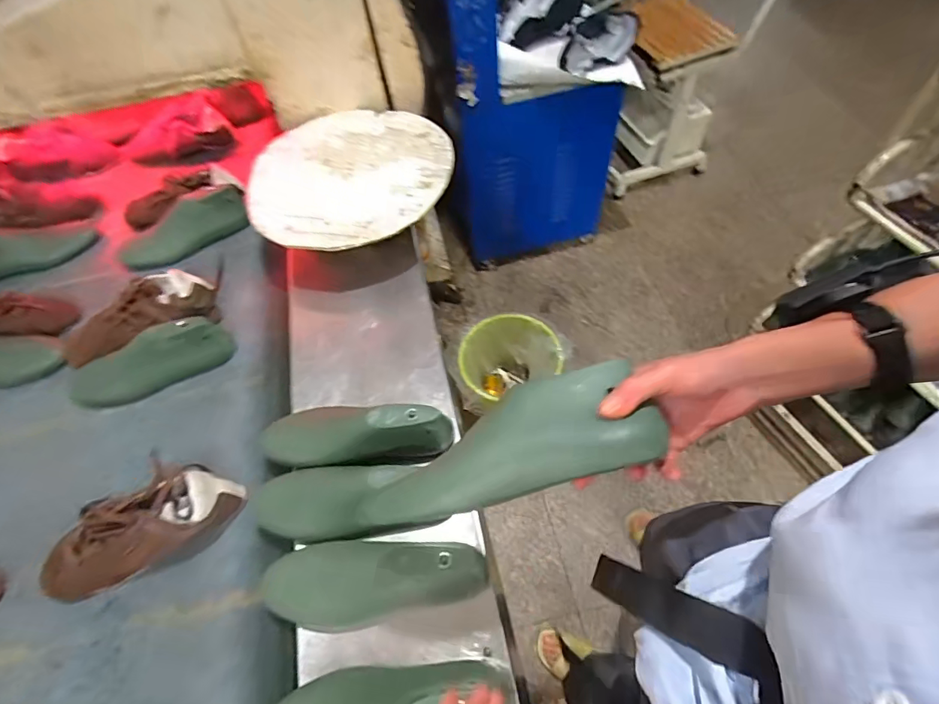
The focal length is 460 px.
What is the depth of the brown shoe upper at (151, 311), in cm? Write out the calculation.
Edge pixels: (67, 338), (221, 285)
Actual span ≈ 28.8 cm
Span in the image = √((221 - 67)² + (338 - 285)²) = 163 px
Distance = focal length · actual span / span in the image = 460 · 28.8 / 163 = 81.3 cm
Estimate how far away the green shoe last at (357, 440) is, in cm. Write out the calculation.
Edge pixels: (260, 441), (454, 428)
Actual span ≈ 26.4 cm
Span in the image = √((454 - 260)² + (441 - 428)²) = 194 px
Distance = focal length · actual span / span in the image = 460 · 26.4 / 194 = 62.6 cm
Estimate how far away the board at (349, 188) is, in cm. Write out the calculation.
Edge pixels: (248, 179), (450, 179)
Actual span ≈ 36.2 cm
Span in the image = 450 - 248 = 202 px
Distance = focal length · actual span / span in the image = 460 · 36.2 / 202 = 82.4 cm
